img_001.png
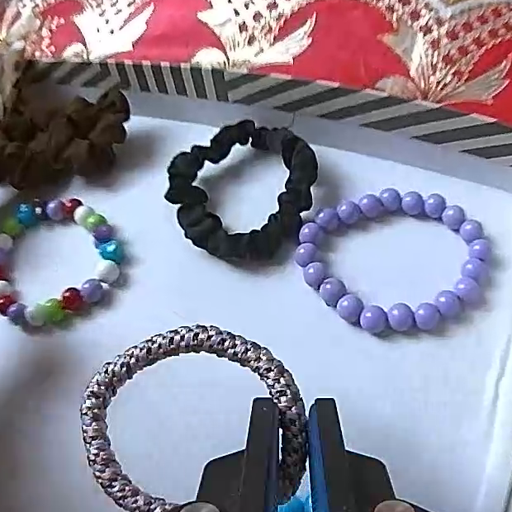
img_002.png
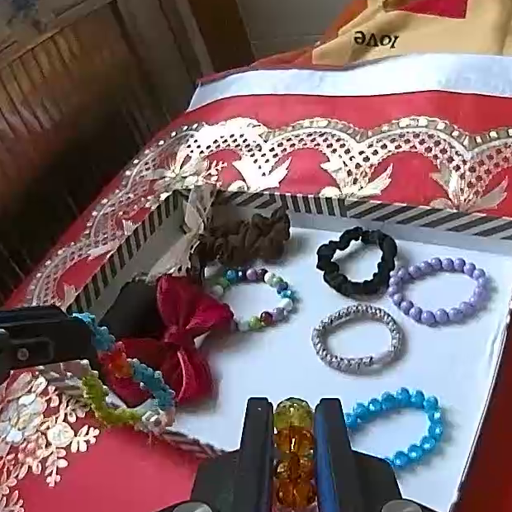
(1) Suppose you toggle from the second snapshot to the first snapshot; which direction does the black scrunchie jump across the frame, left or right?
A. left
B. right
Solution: A
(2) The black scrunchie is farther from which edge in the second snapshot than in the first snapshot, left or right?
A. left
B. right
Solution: A
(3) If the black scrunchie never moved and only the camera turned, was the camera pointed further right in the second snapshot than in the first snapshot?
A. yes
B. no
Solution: B
